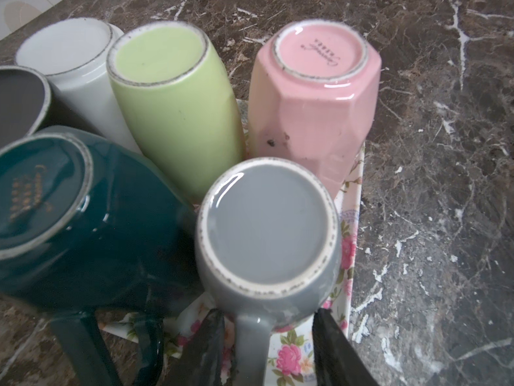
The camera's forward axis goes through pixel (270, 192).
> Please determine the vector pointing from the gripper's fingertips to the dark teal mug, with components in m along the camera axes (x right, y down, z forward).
(-0.065, -0.041, -0.022)
